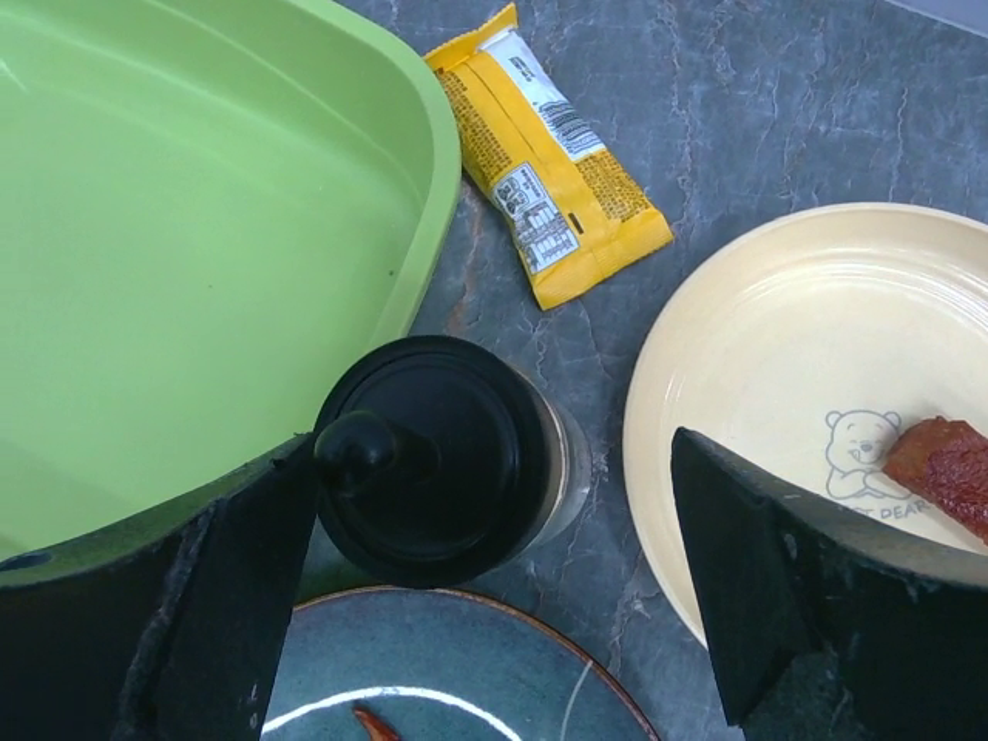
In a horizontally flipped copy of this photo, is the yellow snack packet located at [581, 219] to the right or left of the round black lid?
left
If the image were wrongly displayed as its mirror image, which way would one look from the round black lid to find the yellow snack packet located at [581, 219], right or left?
left
